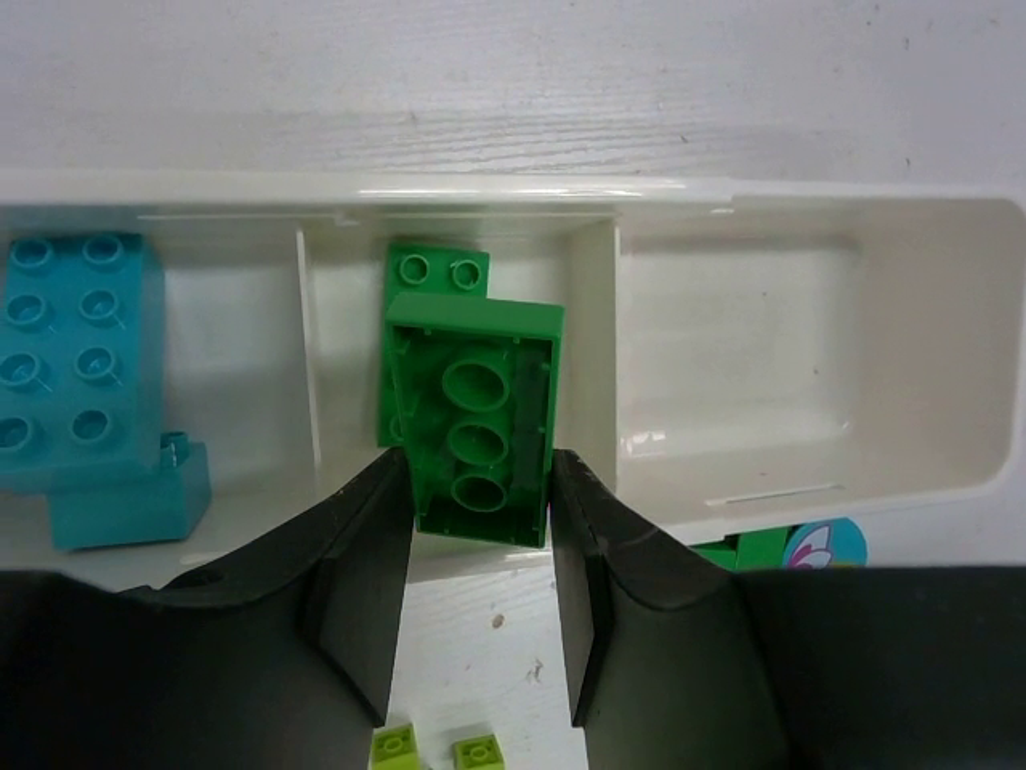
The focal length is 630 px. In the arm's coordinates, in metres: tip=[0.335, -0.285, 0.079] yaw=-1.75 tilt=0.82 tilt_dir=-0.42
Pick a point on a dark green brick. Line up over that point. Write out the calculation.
Dark green brick: at (476, 409)
Where the gripper would land: (491, 462)
Error right in the image ≈ -0.008 m
Error up in the image ≈ 0.015 m
Image right, in the arm's axes = (cos(yaw), sin(yaw)) = (cos(-1.75), sin(-1.75)) = (-0.178, -0.984)
Image up, in the arm's axes = (-sin(yaw), cos(yaw)) = (0.984, -0.178)
Move = error right × image right + error up × image up = -0.008 × (-0.178, -0.984) + 0.015 × (0.984, -0.178) = (0.016, 0.005) m
Target = tip + move = (0.335, -0.285) + (0.016, 0.005) = (0.351, -0.280) m
Length of the move = √(0.016² + 0.005²) = 0.017 m
Lined up already (within 0.02 m)? 0.017 < 0.02, so yes
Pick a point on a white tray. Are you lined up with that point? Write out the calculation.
White tray: at (481, 188)
Where the gripper would land: (491, 462)
Error right in the image ≈ -0.001 m
Error up in the image ≈ 0.064 m
Image right, in the arm's axes = (cos(yaw), sin(yaw)) = (cos(-1.75), sin(-1.75)) = (-0.178, -0.984)
Image up, in the arm's axes = (-sin(yaw), cos(yaw)) = (0.984, -0.178)
Move = error right × image right + error up × image up = -0.001 × (-0.178, -0.984) + 0.064 × (0.984, -0.178) = (0.063, -0.010) m
Target = tip + move = (0.335, -0.285) + (0.063, -0.010) = (0.398, -0.295) m
Length of the move = √(0.063² + (-0.010)²) = 0.064 m
Lined up (within 0.02 m)? 0.064 ≥ 0.02, so no
